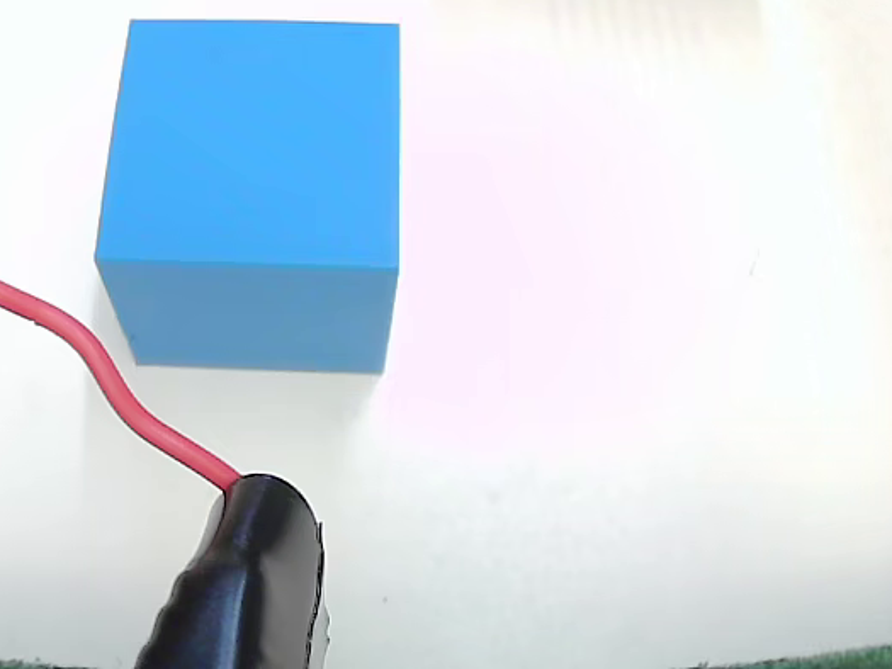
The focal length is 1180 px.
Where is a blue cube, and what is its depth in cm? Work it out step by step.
Position in the image: (250, 185)
Edge pixels: (104, 191), (398, 199)
Size in pixels = sqrt((398 - 104)**2 + (199 - 191)**2) = 294 px
Real size ~ 5.3 cm
Depth = focal length * real size / size in pixels = 1180 * 5.3 / 294 = 21.3 cm
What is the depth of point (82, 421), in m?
0.242
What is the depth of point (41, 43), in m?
0.284
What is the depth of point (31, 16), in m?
0.287
